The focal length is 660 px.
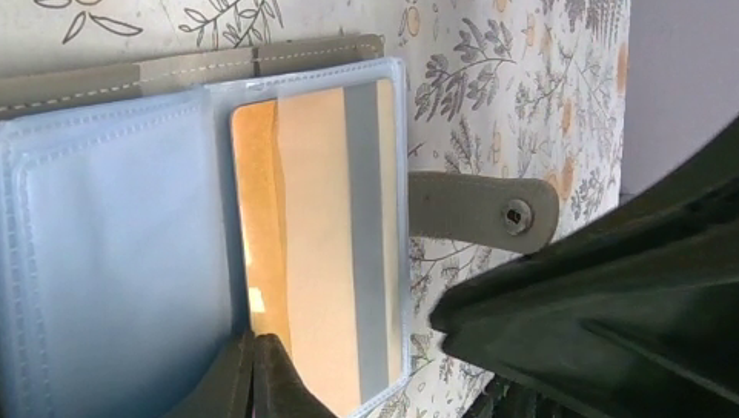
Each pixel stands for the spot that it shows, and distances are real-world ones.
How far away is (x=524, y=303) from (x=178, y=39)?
0.353 ft

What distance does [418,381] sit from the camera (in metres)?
0.25

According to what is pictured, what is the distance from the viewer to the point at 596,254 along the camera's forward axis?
0.620 feet

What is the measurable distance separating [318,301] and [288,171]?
0.03 meters

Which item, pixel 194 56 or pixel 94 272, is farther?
pixel 194 56

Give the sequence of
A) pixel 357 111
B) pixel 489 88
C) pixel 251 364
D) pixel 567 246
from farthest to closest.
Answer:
pixel 489 88 → pixel 567 246 → pixel 357 111 → pixel 251 364

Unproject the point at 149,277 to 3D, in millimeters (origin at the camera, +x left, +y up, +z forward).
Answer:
(36, -11, 103)

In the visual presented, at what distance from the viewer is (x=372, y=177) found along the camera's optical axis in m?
0.17

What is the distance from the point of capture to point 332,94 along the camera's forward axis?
151mm

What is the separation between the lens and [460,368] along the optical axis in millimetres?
287

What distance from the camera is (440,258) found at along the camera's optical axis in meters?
0.26

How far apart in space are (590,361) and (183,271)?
122 millimetres

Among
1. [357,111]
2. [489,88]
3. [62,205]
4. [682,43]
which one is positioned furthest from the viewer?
[682,43]

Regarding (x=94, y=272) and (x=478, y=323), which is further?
(x=478, y=323)

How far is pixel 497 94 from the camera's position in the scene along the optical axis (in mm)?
302

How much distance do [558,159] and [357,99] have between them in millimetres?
276

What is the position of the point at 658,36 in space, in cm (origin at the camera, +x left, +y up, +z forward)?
(-24.0, 14.4, 61.5)

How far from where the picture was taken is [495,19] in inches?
11.58

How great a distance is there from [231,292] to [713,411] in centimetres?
13.9

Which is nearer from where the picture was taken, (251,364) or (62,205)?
(62,205)

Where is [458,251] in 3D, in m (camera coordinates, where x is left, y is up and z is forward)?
(-0.035, -0.018, 0.277)

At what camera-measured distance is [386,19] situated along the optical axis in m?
0.21

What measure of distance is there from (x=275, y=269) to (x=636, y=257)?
9.4 cm
